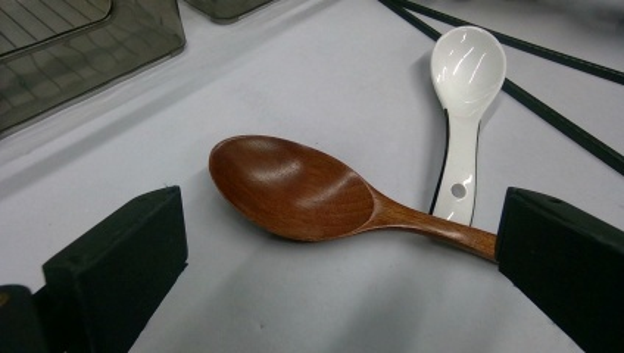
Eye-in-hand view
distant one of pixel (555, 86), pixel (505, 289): pixel (555, 86)
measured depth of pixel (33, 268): 11.0 cm
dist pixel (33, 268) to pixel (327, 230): 10.4 cm
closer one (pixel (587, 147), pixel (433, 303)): pixel (433, 303)
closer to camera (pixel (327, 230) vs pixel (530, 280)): pixel (530, 280)
